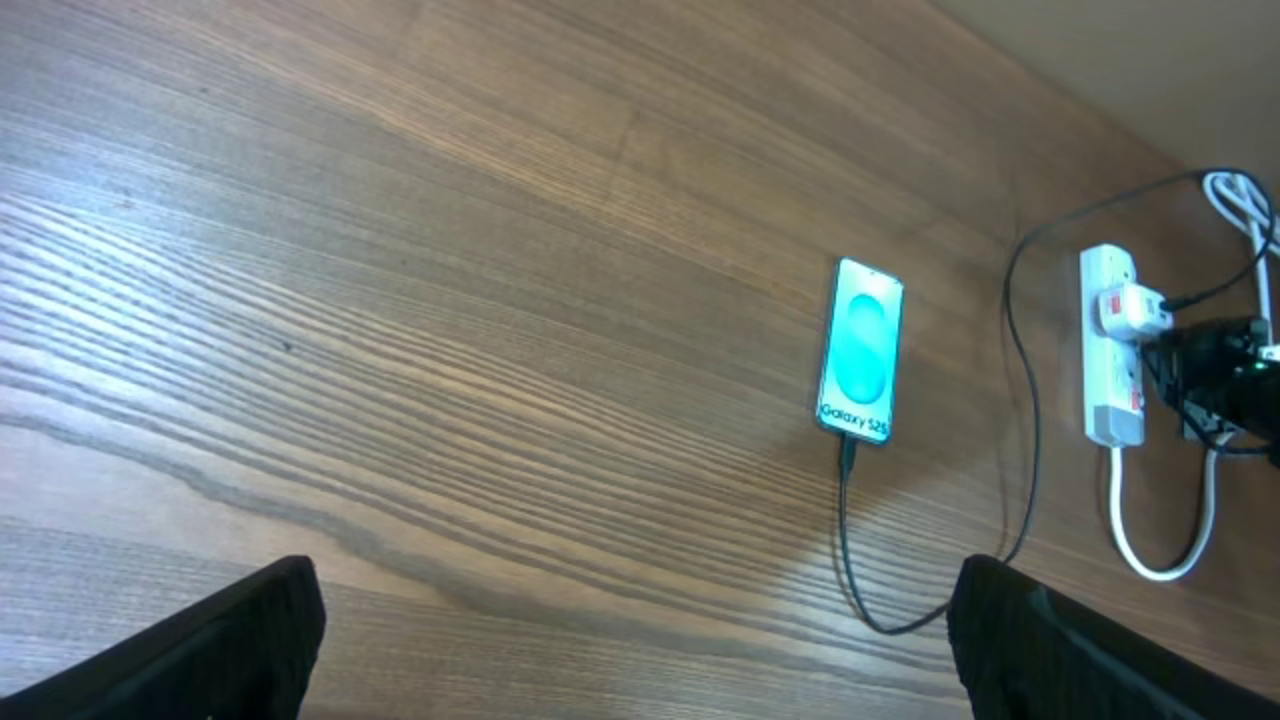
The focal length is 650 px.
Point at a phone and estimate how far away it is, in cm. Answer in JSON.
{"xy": [865, 329], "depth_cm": 53.3}
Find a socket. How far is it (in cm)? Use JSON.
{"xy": [1109, 357], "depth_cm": 62.4}
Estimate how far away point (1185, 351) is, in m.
0.56
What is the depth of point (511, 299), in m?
0.42
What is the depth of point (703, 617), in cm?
43.5
